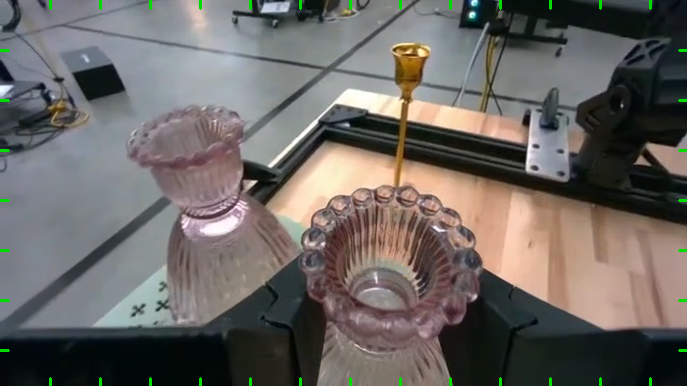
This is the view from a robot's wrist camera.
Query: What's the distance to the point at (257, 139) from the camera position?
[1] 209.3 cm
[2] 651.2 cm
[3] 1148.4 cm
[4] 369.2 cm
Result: [1] 209.3 cm
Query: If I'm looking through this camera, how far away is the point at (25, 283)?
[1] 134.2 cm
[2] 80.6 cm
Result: [1] 134.2 cm
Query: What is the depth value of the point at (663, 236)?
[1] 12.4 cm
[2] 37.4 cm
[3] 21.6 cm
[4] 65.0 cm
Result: [2] 37.4 cm
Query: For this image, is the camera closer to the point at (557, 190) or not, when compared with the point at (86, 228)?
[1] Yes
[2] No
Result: [1] Yes
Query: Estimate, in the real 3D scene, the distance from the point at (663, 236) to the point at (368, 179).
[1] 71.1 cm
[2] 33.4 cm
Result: [2] 33.4 cm
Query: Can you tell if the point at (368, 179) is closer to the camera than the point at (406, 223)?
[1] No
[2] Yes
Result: [1] No
